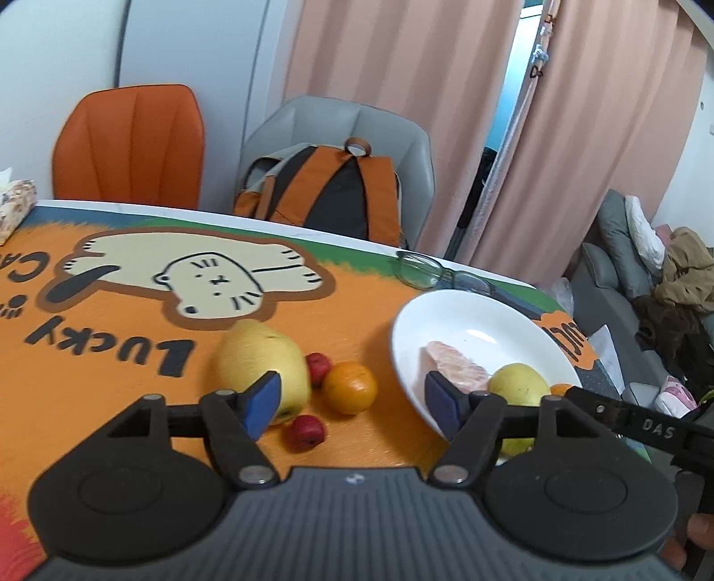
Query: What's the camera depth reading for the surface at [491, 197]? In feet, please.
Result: Roughly 4.9 feet from the viewpoint.
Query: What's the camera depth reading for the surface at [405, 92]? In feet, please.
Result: Roughly 4.0 feet from the viewpoint.
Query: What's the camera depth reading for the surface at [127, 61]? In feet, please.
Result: Roughly 2.2 feet from the viewpoint.
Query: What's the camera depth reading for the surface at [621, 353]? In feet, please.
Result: Roughly 4.0 feet from the viewpoint.
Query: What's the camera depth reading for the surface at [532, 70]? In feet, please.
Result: Roughly 3.5 feet from the viewpoint.
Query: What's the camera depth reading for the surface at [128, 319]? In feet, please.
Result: Roughly 0.8 feet from the viewpoint.
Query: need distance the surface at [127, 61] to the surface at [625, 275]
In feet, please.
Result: Approximately 8.2 feet.
